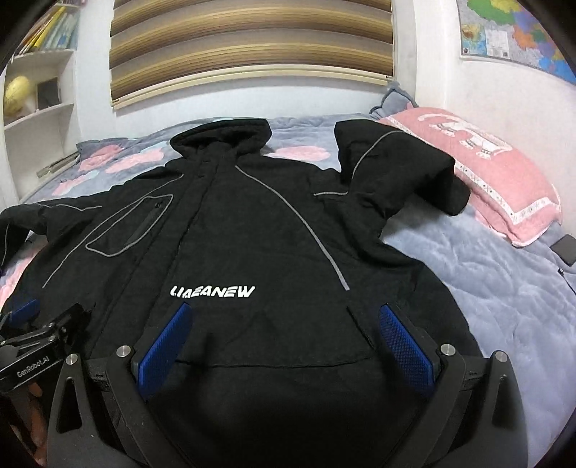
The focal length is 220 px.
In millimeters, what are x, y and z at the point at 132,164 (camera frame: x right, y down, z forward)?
(-487, -237, 541)

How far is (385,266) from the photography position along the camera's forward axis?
0.635 feet

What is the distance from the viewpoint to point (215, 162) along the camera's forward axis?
43.6cm

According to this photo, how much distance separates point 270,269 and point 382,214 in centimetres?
13.5

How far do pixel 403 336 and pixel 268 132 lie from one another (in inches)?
21.30

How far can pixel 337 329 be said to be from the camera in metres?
0.145

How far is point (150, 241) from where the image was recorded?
0.244m

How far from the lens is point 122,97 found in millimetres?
666

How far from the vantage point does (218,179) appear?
386mm

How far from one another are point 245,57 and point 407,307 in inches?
39.78

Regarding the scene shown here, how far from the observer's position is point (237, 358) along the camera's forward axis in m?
0.128

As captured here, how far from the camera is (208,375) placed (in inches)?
4.61

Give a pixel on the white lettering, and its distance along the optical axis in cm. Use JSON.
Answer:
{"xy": [215, 291], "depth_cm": 17.6}

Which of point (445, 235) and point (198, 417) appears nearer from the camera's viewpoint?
point (198, 417)

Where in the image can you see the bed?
[504, 306]

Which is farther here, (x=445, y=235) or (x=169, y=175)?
(x=169, y=175)

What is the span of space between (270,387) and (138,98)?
3.826 feet

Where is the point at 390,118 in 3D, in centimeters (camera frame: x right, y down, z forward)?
(38.2, -44.6, 66.5)

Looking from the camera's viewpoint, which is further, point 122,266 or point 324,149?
point 324,149
